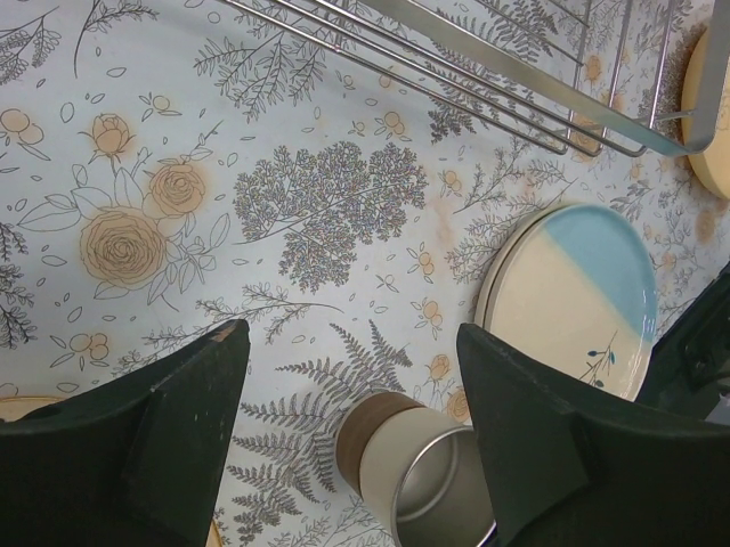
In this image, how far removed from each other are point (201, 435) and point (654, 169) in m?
0.482

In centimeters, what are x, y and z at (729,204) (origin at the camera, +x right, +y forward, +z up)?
(42.4, 50.2, 8.3)

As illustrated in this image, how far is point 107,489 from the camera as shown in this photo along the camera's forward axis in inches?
2.63

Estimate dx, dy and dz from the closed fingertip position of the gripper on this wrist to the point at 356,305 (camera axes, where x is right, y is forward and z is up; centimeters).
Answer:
(0.2, 14.2, 0.0)

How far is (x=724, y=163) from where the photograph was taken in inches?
18.45

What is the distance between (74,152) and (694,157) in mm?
516

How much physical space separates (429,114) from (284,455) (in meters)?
0.243

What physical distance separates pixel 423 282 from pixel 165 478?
0.245 meters

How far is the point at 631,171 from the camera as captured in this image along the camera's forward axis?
0.413m

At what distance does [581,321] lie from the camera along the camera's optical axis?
0.371 m

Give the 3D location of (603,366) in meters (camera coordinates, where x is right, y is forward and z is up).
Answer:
(0.218, 0.390, -0.078)

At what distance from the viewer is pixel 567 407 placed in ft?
0.257

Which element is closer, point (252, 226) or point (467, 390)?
point (467, 390)

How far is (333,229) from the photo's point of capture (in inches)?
10.99

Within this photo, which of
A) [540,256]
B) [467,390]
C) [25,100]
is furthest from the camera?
[540,256]

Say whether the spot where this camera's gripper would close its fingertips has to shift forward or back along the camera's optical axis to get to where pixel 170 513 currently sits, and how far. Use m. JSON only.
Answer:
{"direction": "back", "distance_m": 0.060}

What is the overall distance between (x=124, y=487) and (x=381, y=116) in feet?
0.859

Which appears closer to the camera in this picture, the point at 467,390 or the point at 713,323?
the point at 467,390

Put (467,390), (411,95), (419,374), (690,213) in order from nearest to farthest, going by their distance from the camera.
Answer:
(467,390)
(411,95)
(419,374)
(690,213)

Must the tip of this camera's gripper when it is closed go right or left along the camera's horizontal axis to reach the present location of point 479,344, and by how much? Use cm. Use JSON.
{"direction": "right", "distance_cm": 3.6}

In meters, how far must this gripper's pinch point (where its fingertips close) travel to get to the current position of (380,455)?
0.122

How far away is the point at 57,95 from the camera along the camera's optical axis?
0.208m

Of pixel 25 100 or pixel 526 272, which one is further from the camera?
pixel 526 272

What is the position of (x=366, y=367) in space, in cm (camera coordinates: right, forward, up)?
(0.7, 29.9, -6.0)

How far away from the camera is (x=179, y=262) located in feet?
0.786

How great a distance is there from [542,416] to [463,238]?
254 millimetres

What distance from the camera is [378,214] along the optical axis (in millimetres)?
293
